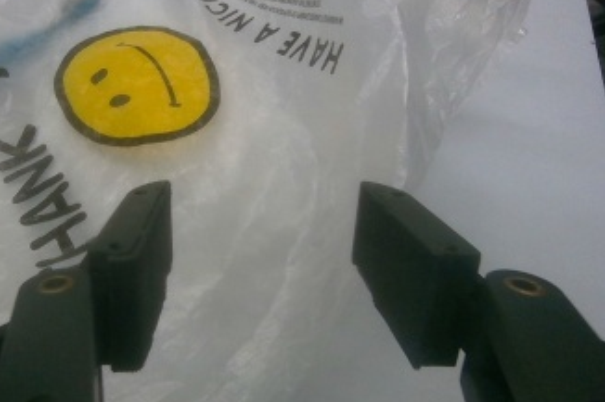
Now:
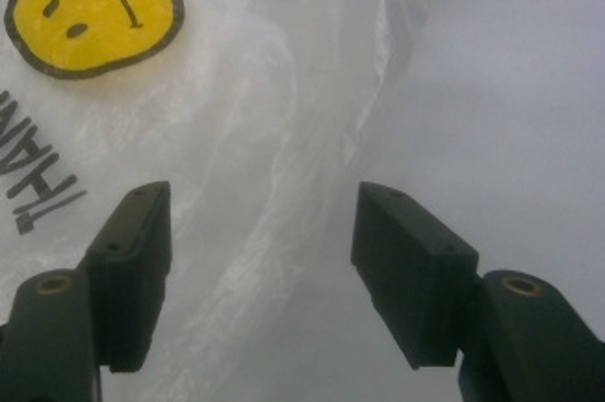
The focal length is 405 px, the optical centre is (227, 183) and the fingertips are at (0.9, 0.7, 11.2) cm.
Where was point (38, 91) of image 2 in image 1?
[74, 150]
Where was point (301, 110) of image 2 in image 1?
[320, 209]
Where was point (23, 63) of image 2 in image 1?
[64, 122]
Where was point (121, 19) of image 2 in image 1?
[162, 96]
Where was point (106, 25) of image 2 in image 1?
[148, 99]
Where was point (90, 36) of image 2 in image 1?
[131, 107]
